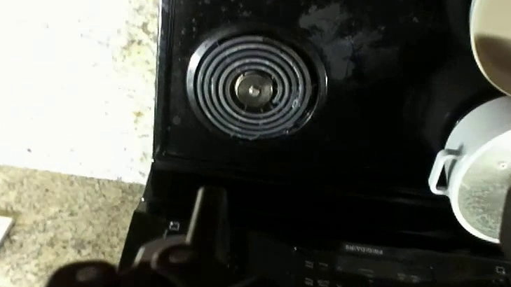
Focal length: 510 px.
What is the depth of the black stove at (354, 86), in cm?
86.2
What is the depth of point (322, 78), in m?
0.855
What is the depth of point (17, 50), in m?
0.885
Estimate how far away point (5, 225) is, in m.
0.890
